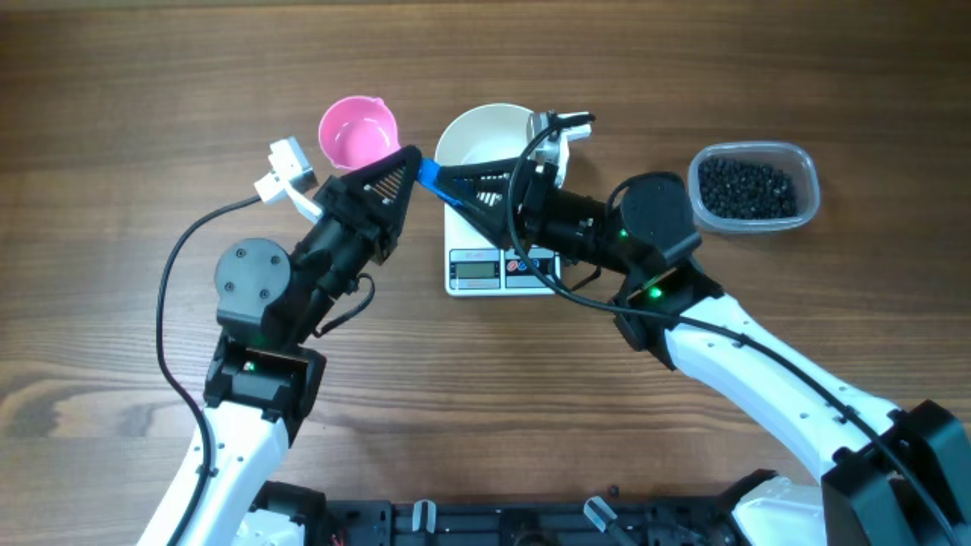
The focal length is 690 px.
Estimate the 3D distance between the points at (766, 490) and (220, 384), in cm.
50.6
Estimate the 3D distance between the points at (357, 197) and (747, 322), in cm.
34.2
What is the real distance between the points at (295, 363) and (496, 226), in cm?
20.6
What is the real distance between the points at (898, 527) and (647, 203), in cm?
27.0
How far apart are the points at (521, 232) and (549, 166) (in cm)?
6.2
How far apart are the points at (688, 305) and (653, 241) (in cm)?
8.1
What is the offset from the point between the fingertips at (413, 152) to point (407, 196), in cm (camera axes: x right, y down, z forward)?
-0.3, 4.4, -2.3
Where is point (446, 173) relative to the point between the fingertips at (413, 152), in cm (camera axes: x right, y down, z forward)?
3.3, 2.5, -3.3
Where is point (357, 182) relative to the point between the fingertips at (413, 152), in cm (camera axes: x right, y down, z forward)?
-4.6, 3.3, -3.3
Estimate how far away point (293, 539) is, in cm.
65.6
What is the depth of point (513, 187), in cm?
60.8
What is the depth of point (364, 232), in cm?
57.8
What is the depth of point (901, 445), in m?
0.45
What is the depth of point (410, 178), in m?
0.64
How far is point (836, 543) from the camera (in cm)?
45.4
